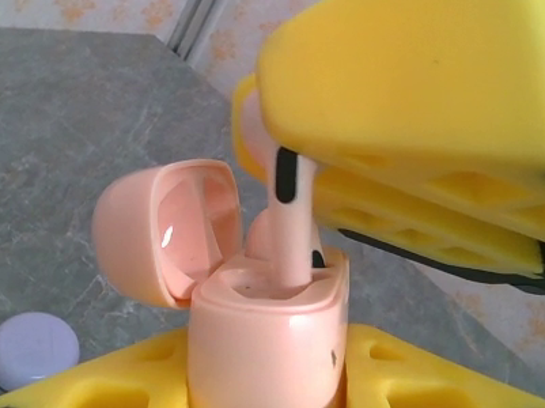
distance gripper fingertips→the pink case at pixel (x=271, y=361) (m)? Reply in plain English.
=> 0.031 m from the fingertips.
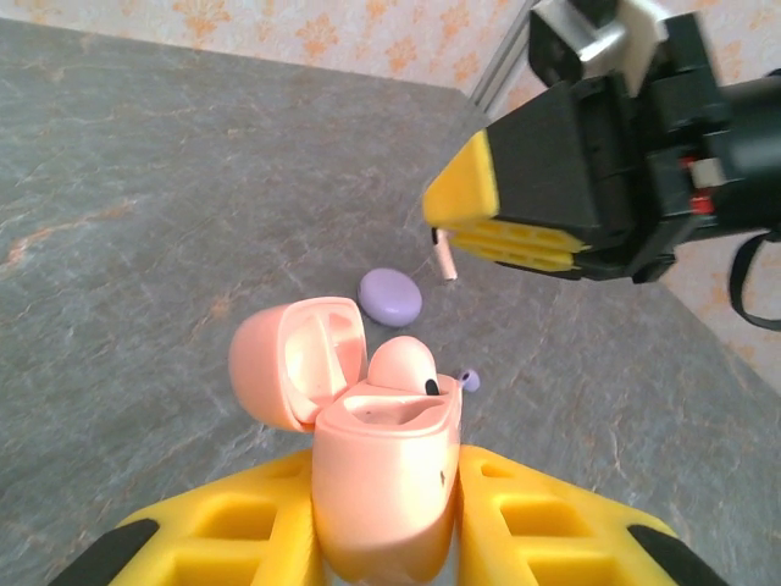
distance gripper fingertips→the lavender earbud at pixel (x=470, y=382) (m)? Reply in plain English.
=> 0.254 m from the fingertips.
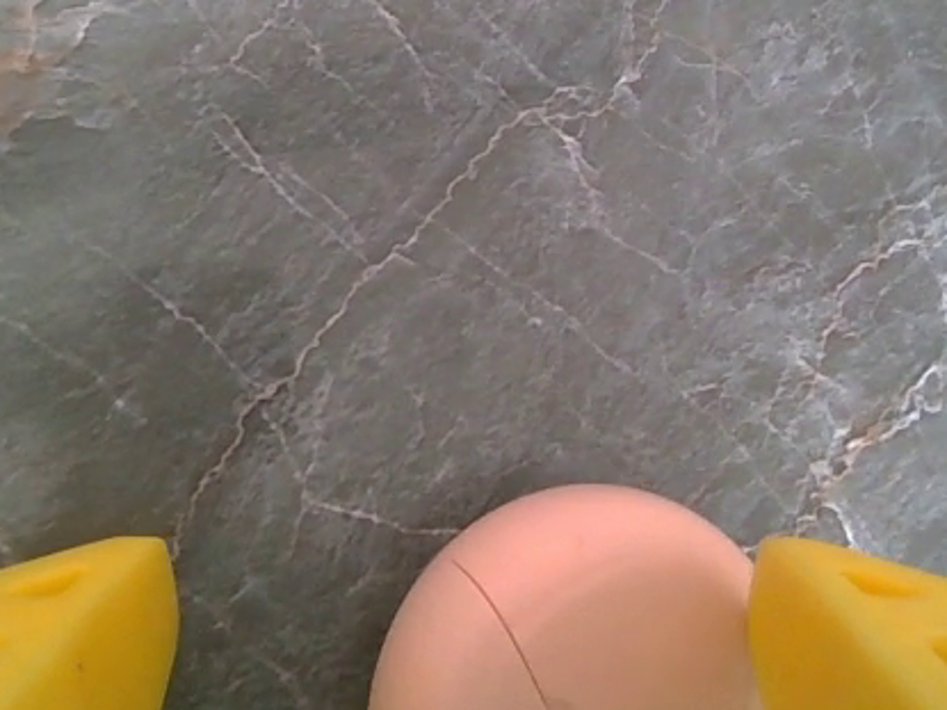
distance gripper fingertips→the salmon-pink round charging case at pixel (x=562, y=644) (m)? Reply in plain English.
=> 0.012 m from the fingertips.
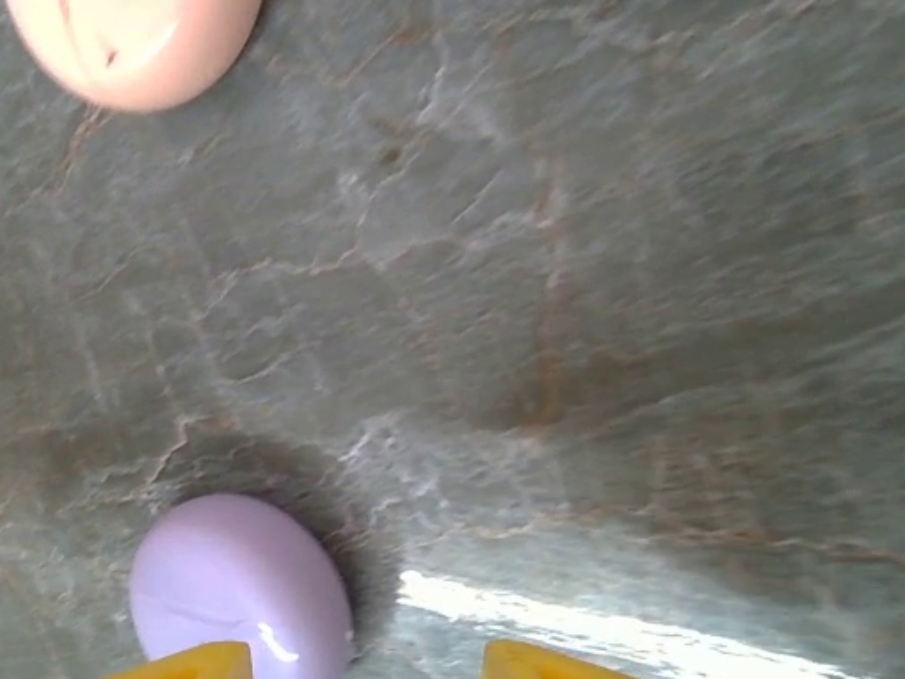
distance gripper fingertips→the case (m)? Reply in plain English.
=> 0.039 m from the fingertips.
